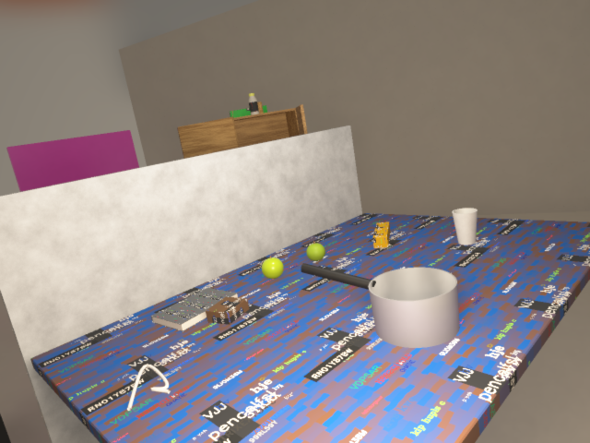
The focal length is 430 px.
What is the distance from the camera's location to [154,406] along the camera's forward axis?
2.491 ft

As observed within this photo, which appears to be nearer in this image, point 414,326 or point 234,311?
point 414,326

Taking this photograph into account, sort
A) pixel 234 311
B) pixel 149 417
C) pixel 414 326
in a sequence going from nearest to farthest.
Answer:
1. pixel 149 417
2. pixel 414 326
3. pixel 234 311

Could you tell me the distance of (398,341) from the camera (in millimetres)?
814

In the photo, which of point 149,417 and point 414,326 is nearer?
point 149,417

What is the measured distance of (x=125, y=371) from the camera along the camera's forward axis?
2.942 ft

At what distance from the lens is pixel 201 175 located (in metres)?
1.361

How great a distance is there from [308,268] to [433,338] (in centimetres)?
30.7

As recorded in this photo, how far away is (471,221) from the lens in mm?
1273

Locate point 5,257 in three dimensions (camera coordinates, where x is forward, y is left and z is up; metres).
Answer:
(1.010, 0.674, -0.083)

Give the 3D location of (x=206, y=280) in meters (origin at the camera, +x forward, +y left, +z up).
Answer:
(1.391, 0.286, -0.188)

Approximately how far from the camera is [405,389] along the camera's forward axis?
2.270ft

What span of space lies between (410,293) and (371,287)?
115 millimetres

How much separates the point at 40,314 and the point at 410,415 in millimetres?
907

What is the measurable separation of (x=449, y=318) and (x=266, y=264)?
59.7 cm

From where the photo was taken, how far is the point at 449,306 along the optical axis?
2.607ft

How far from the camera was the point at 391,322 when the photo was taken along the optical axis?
2.662 feet

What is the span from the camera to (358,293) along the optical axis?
1.087 m

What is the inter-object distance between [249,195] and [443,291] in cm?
79.3

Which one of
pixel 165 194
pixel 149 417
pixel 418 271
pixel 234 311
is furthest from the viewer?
pixel 165 194

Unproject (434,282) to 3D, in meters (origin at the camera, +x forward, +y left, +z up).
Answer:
(0.914, -0.295, -0.129)

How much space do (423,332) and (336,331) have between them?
19.2cm

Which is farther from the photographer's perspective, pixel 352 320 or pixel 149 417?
pixel 352 320
